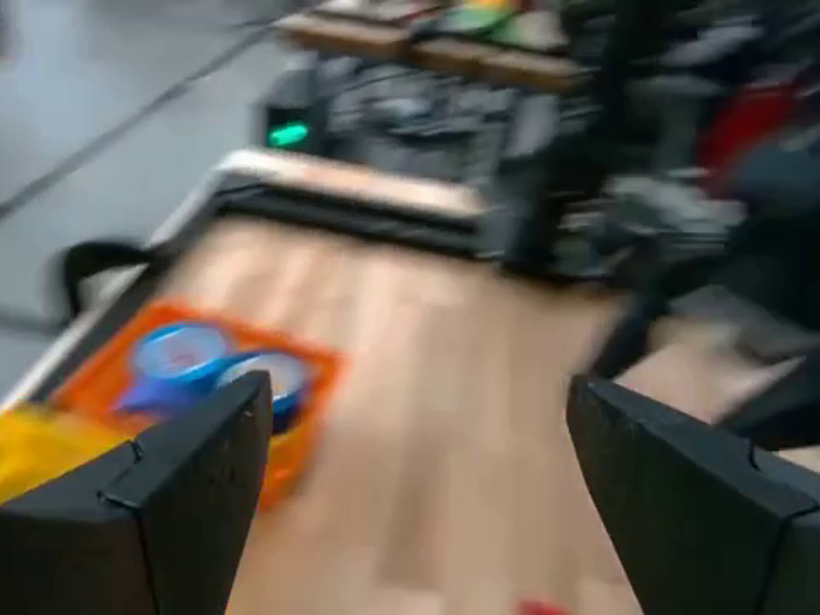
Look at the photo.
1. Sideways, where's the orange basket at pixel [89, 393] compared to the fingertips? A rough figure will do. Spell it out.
Left: seven inches.
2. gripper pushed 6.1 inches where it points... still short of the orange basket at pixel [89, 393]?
Yes.
